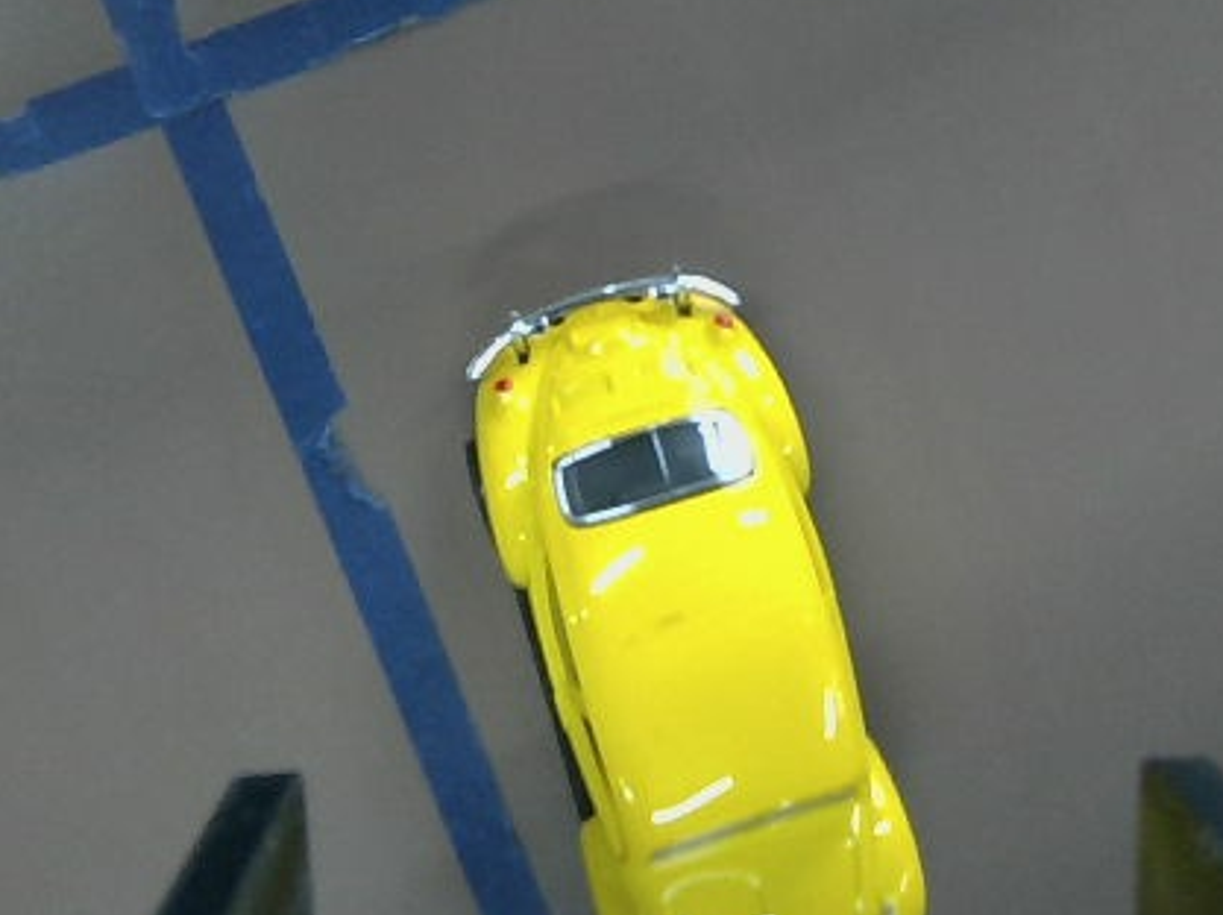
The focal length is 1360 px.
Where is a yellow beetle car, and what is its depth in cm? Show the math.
Location: (637, 450)
Edges: (548, 692), (838, 608)
Size in the image = √((838 - 548)² + (692 - 608)²) = 302 px
Real size ≈ 4.3 cm
Depth = focal length × real size / size in the image = 1360 × 4.3 / 302 = 19.4 cm
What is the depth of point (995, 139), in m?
0.215
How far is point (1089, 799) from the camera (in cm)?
22.1
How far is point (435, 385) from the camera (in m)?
0.210
